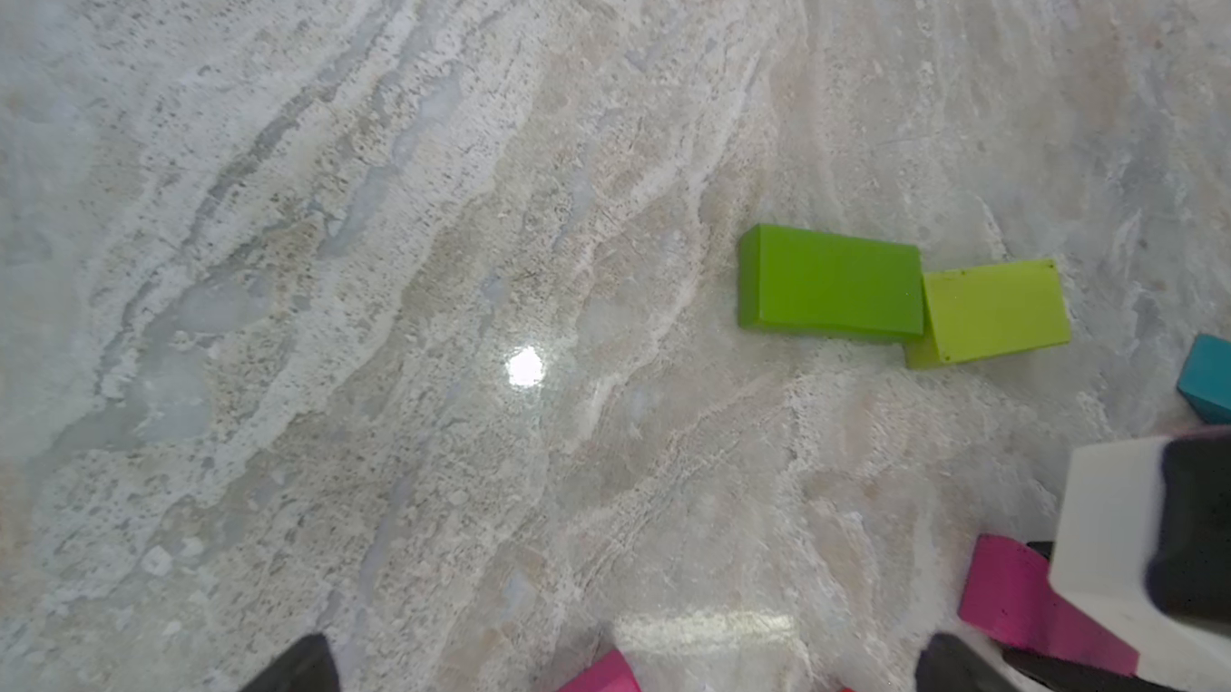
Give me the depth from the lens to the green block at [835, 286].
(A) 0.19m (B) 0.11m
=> A
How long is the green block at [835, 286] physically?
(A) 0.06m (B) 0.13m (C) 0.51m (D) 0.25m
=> A
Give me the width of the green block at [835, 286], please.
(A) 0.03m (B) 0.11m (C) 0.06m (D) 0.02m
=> A
